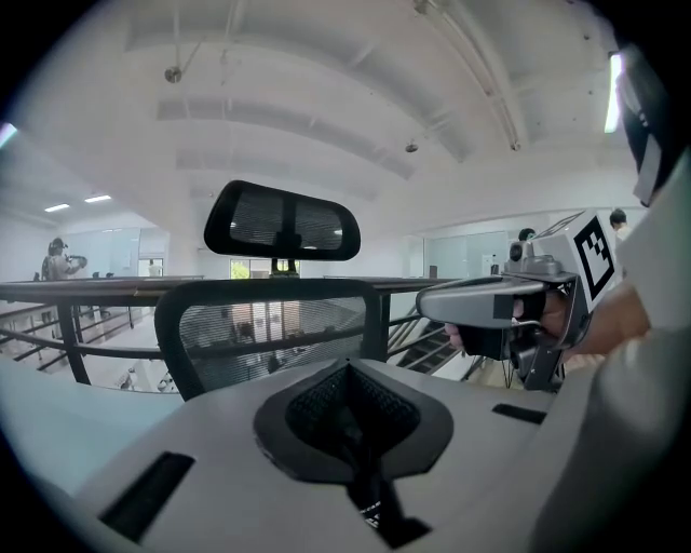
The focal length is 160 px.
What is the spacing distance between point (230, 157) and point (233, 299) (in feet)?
13.508

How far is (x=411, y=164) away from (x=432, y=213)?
1219 mm

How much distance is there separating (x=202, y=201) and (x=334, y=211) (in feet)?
15.874

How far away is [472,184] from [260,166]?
4.601 meters

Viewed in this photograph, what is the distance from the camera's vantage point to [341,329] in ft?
1.432

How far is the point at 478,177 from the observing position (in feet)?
7.908

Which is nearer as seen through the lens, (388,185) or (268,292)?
(268,292)

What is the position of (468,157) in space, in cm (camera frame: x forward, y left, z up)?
(244.4, -251.2, 248.7)

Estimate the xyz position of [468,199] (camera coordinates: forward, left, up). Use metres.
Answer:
(2.724, -2.512, 1.614)

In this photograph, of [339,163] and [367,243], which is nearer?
[339,163]

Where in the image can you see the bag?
(373,508)

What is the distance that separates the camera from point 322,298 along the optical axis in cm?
41.4

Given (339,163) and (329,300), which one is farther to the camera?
(339,163)

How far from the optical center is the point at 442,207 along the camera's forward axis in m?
3.243

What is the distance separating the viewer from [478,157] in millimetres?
2261

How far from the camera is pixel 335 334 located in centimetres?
42.7

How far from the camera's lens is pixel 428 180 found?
129.00 inches

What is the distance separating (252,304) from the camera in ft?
1.031
